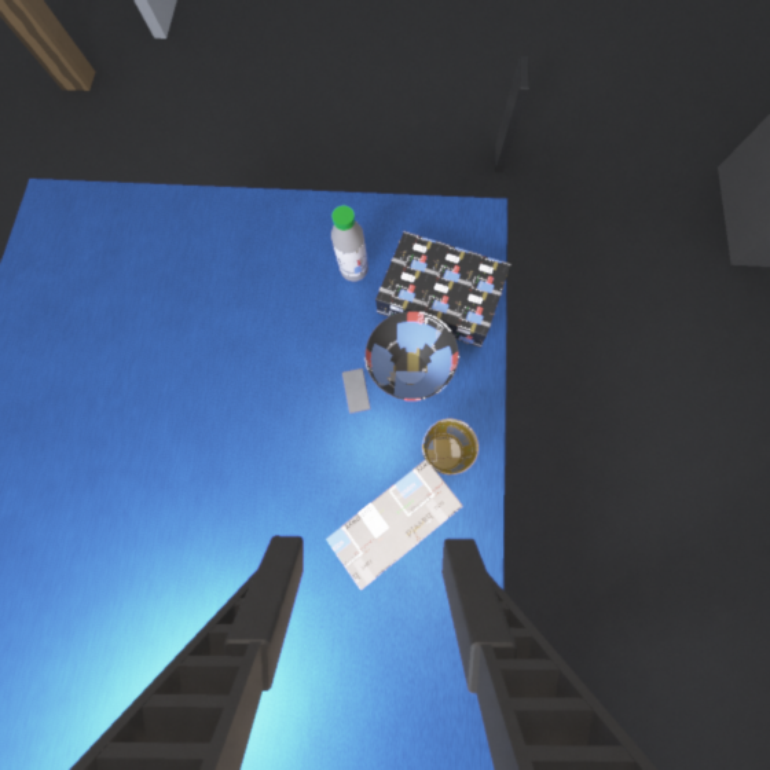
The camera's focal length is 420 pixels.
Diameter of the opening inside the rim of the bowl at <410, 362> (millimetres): 128
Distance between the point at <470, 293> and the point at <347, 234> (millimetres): 200
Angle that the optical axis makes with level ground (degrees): 75
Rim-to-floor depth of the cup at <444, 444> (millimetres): 83
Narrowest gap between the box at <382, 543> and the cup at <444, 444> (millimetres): 14
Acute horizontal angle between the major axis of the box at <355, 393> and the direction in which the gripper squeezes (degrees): 78
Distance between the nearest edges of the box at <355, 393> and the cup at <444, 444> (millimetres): 97
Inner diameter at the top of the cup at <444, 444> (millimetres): 68
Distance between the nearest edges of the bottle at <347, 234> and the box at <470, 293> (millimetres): 42
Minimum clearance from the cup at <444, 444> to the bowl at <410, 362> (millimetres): 37
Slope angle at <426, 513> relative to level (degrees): 0
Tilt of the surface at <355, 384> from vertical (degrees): 90
